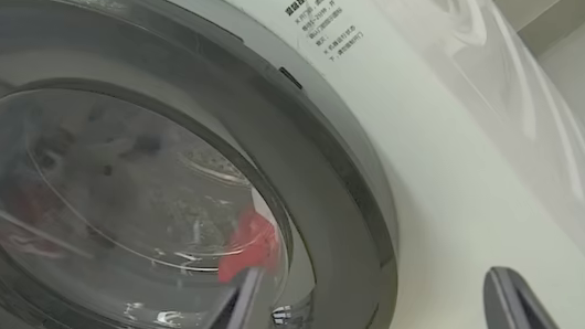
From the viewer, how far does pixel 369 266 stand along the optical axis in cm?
43.3

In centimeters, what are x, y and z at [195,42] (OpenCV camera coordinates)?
(-5.8, -7.3, 35.1)

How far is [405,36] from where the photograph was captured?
0.380 metres

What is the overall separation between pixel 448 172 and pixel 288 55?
0.507 ft

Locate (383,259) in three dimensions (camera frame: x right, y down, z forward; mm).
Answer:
(72, 76, 424)

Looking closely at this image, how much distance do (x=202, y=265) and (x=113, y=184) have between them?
142mm

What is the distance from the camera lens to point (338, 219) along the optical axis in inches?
16.37

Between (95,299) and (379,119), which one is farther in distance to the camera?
(95,299)

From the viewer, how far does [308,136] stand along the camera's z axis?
14.74 inches

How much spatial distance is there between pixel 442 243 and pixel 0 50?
1.207ft

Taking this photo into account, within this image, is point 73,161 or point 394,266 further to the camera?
point 73,161

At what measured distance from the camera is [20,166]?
0.577m

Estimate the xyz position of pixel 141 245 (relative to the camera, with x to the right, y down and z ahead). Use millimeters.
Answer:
(-183, 100, 675)

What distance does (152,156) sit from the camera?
59.6 cm

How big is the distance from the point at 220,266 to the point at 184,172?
0.427 ft

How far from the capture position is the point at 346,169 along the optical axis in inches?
15.11

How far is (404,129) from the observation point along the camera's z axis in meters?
0.415

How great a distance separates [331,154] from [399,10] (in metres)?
0.116

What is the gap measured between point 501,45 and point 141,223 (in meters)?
0.487

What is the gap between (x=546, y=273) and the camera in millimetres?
466
